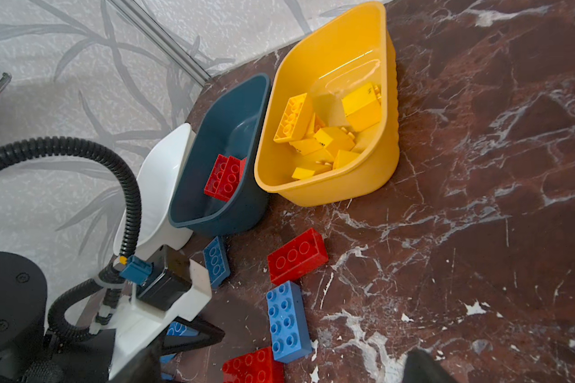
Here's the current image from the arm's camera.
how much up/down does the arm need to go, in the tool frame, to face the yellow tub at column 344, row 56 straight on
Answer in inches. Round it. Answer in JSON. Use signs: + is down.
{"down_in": -2}
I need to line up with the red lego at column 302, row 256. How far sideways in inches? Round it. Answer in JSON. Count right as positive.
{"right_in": 1}
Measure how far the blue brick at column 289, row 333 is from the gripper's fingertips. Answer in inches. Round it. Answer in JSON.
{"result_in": 8}
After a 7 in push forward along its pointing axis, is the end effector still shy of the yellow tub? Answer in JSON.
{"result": true}
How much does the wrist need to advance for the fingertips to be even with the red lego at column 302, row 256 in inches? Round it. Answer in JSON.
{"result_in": 8}
